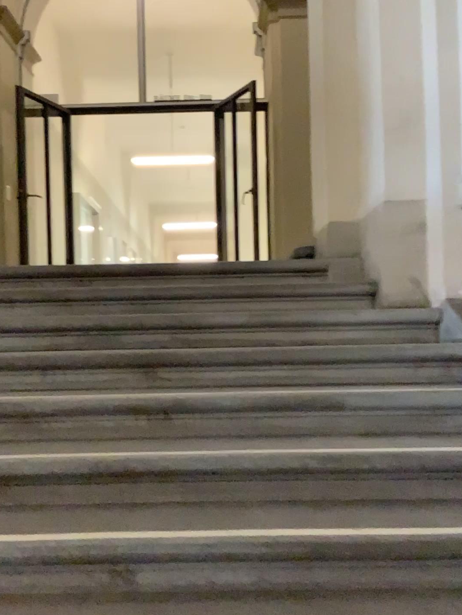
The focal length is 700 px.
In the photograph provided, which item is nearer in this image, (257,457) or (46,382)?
(257,457)

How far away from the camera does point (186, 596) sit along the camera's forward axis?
163 cm

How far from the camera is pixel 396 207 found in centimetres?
311

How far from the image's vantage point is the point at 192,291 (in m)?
3.31

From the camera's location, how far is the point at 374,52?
10.6 feet

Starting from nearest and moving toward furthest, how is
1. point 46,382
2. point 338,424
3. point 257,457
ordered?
point 257,457 → point 338,424 → point 46,382

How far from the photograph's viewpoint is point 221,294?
327 cm

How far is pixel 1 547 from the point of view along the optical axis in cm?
167

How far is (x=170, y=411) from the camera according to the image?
7.69 ft

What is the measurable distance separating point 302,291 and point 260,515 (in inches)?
64.7

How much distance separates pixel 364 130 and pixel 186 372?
5.16ft

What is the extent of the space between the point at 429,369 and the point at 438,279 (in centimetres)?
59

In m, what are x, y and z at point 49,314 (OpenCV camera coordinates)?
(-0.80, 0.03, 3.03)

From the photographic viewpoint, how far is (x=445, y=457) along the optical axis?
2.03m

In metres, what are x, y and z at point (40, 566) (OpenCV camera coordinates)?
(-0.48, 0.66, 1.71)

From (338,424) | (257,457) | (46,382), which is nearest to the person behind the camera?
(257,457)

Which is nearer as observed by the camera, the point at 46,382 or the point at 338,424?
the point at 338,424

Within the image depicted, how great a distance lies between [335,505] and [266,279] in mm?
1741

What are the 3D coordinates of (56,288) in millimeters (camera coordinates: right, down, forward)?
(-842, -90, 3333)

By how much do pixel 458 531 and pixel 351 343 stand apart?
3.77 ft

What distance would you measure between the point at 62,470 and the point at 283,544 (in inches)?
28.9

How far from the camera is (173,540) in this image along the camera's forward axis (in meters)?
1.68
